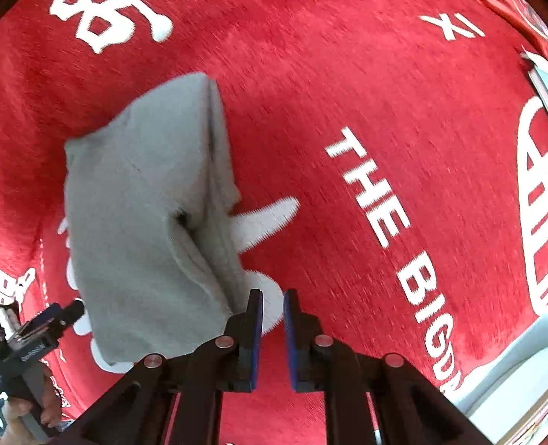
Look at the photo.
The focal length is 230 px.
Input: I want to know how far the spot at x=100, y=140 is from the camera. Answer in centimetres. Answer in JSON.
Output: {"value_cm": 19.9}
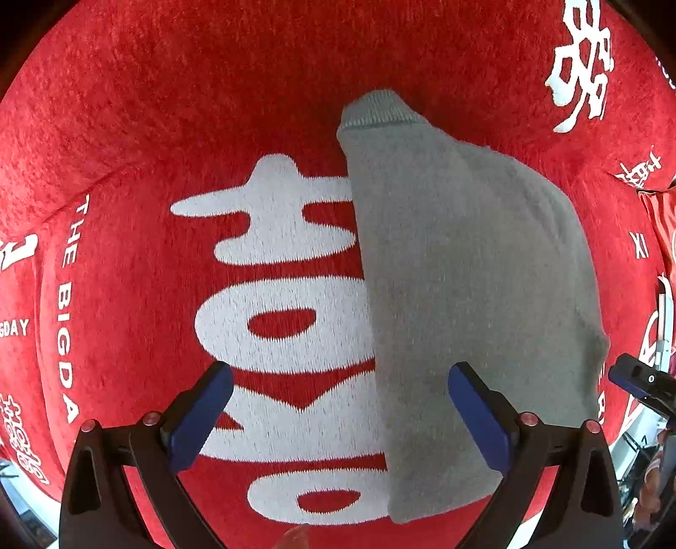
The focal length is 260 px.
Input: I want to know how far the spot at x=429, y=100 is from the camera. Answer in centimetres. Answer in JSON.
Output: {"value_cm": 15.8}
